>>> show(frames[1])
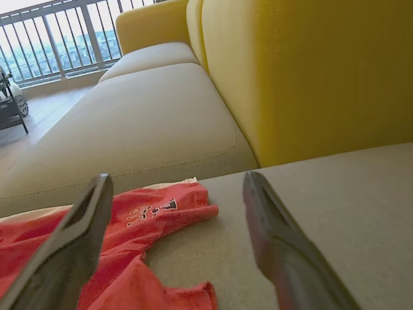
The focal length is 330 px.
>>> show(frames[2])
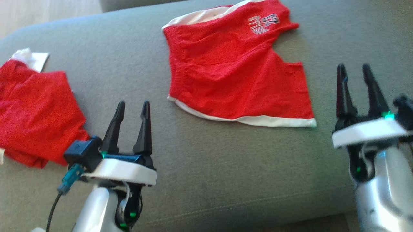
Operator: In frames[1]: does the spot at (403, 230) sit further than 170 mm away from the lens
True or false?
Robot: True.
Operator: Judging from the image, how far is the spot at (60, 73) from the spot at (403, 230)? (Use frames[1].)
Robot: 3529 mm.
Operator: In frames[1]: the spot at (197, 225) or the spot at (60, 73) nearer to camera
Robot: The spot at (197, 225).
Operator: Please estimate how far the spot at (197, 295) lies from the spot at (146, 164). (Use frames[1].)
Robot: 406 mm.
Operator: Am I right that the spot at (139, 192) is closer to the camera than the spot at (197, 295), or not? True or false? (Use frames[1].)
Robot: False.
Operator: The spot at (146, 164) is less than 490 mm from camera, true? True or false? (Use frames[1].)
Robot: False.
